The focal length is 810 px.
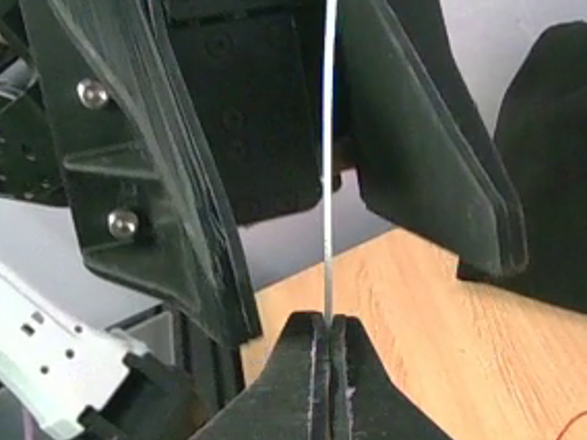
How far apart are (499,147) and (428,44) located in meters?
0.56

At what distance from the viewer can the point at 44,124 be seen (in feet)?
0.97

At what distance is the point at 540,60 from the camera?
0.70m

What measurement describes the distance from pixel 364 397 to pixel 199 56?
0.11 m

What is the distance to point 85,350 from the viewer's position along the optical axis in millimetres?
525

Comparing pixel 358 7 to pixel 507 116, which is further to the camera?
pixel 507 116

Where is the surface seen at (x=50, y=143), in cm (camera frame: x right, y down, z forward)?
(-8.7, -2.7, 30.0)

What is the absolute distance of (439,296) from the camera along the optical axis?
2.325 feet

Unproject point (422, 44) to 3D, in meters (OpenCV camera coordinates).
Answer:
(0.025, -0.034, 0.154)

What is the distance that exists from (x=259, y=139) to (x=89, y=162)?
0.139 ft

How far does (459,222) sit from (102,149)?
0.08m

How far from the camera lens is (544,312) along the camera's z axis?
2.088ft

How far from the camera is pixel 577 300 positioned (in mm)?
615

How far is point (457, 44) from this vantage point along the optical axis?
800 millimetres

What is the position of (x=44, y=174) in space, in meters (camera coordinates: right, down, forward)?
(-0.094, -0.017, 0.316)

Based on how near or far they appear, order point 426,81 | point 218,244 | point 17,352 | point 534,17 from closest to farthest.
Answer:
point 218,244, point 426,81, point 17,352, point 534,17

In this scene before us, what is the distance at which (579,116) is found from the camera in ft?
2.05

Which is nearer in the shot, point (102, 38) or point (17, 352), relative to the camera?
point (102, 38)

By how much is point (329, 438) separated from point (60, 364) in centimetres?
45.2

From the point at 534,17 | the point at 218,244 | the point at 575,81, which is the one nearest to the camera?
the point at 218,244

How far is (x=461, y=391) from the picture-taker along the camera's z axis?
0.61 metres

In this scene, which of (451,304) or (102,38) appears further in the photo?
(451,304)

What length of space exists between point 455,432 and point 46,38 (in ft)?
1.57
